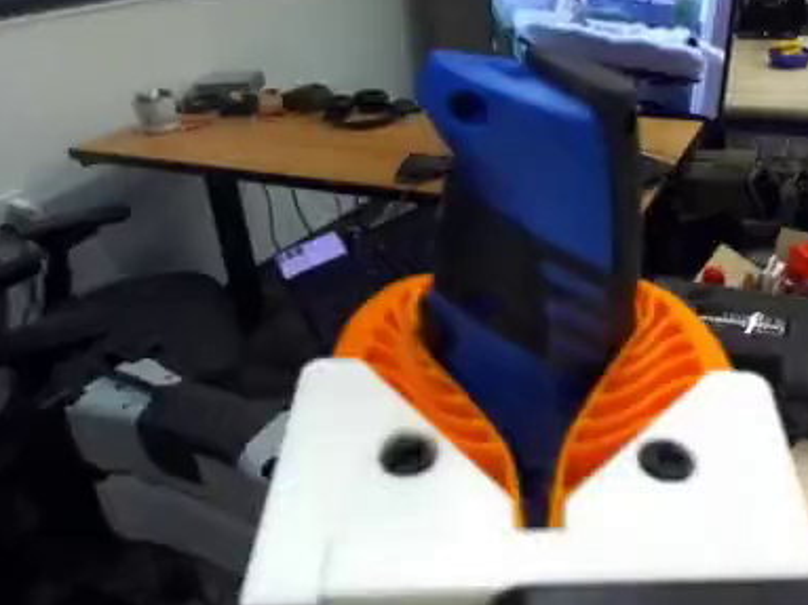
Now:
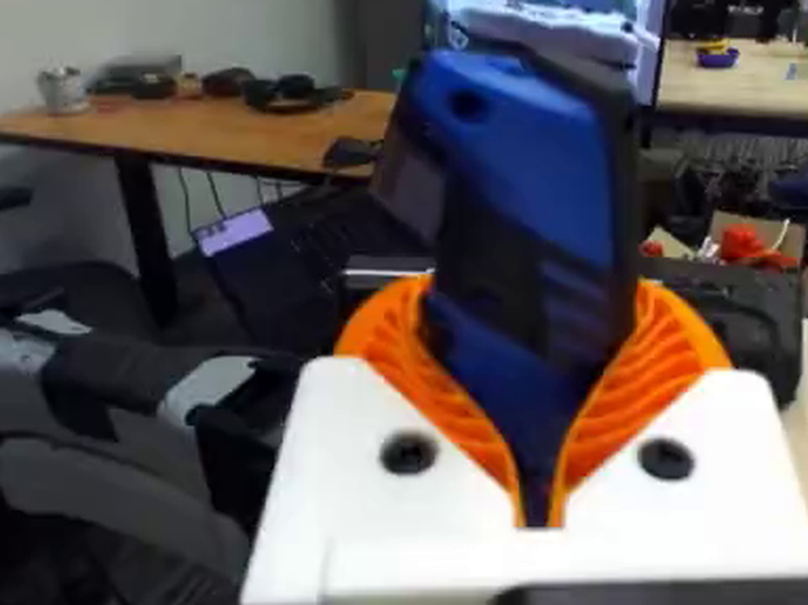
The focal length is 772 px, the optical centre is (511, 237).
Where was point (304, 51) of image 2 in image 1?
[380, 66]
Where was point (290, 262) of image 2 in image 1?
[363, 284]
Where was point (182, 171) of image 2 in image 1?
[267, 187]
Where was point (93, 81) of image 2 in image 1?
[183, 100]
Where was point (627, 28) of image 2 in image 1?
[691, 42]
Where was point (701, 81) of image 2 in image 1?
[773, 82]
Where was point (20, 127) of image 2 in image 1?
[118, 147]
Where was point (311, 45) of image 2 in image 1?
[386, 60]
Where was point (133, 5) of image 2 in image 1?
[219, 25]
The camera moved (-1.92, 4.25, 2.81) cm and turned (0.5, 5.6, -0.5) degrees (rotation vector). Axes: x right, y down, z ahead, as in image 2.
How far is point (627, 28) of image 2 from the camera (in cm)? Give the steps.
In image 1: (691, 42)
Lens distortion: small
Corrected for the turn = (691, 42) rotated by (-0.5, -5.6, 0.5) degrees = (614, 54)
Disparity in y = 54 - 28 = 26 px
Pixels from centre = 54 - 237 = -183 px
Depth = (focal length * move down - pixels from centre * move ahead) / disparity = (772 * 4.25 - (-183) * 2.81) / 26 = (3281 - (-514.23)) / 26 = 3795.23 / 26 = 146.0 cm
